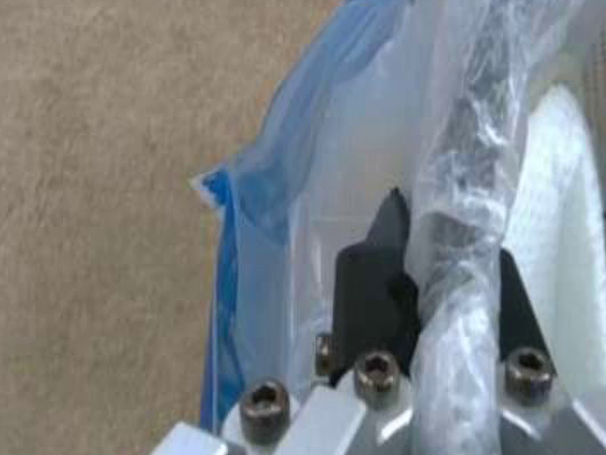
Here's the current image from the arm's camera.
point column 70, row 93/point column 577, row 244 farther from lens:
point column 70, row 93
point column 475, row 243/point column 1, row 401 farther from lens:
point column 1, row 401
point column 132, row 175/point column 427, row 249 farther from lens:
point column 132, row 175
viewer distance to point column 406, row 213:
5 inches
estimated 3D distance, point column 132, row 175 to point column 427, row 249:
16 inches
